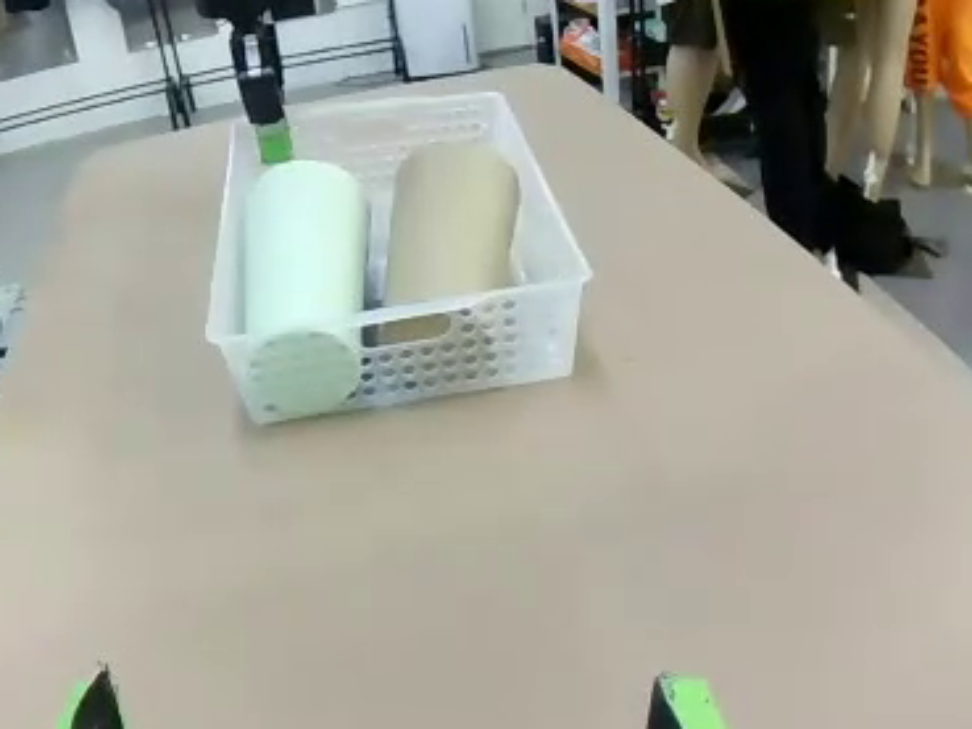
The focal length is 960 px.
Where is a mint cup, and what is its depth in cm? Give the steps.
Pixel: (304, 282)
Endpoints: (243, 287), (362, 294)
Size in pixels = sqrt((362 - 243)^2 + (294 - 287)^2) = 119 px
Physical size ≈ 7.0 cm
Distance from the camera = focal length * physical size / size in pixels = 960 * 7.0 / 119 = 56.5 cm
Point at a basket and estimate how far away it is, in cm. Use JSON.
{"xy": [517, 322], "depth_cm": 52.0}
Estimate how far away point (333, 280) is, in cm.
53.2
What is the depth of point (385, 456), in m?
0.52
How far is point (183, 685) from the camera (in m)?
0.41
